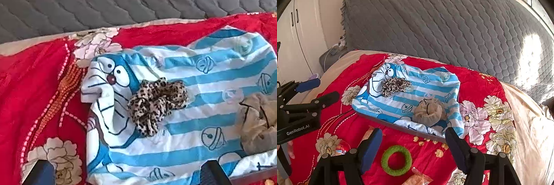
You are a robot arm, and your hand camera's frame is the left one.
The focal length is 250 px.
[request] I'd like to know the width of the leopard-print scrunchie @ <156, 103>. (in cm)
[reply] approximately 6.1 cm
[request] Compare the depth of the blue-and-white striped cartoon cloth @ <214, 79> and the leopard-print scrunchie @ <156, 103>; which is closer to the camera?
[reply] the leopard-print scrunchie
